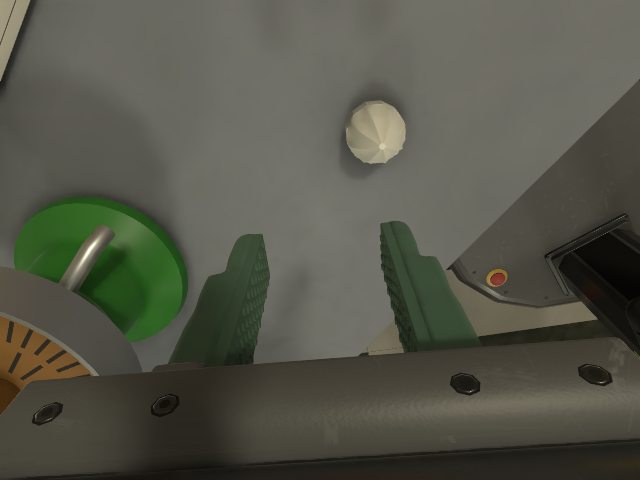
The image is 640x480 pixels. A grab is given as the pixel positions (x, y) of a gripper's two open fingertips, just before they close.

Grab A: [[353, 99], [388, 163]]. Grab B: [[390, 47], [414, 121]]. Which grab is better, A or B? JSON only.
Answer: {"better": "A", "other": "slips"}

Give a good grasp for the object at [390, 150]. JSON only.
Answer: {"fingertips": [[343, 84], [399, 175]]}

